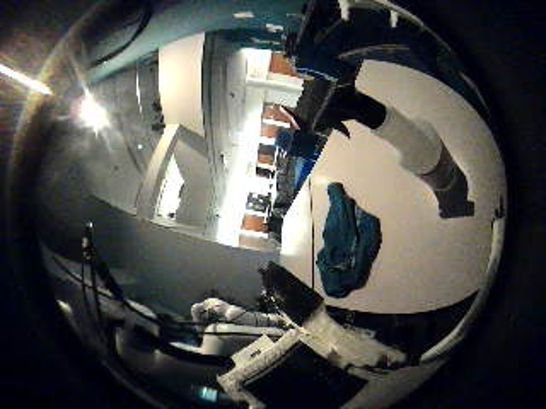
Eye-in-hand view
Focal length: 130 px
The distance from the camera to the spot at (185, 261) is 204cm.
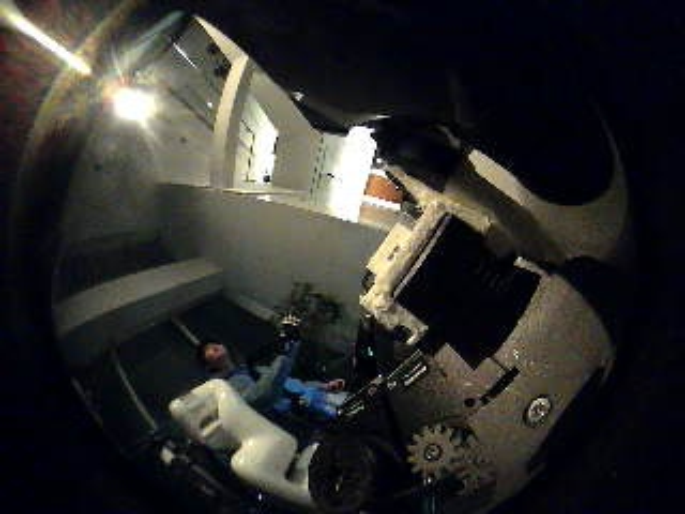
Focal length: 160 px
The distance from the camera to the spot at (206, 213) is 231cm.
